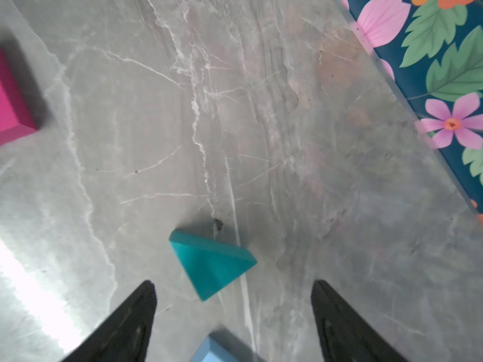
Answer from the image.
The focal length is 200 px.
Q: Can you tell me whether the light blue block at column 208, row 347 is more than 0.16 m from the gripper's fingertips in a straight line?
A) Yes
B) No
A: B) No
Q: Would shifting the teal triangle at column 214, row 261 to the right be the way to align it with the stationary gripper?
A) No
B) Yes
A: B) Yes
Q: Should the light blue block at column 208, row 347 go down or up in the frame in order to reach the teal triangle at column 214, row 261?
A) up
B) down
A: A) up
